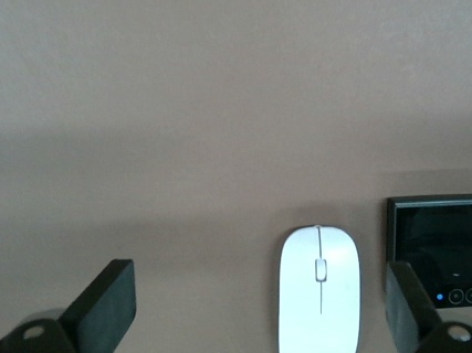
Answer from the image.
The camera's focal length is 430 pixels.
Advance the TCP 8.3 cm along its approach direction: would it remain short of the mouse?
yes
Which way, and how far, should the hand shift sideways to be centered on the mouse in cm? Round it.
3 to the right
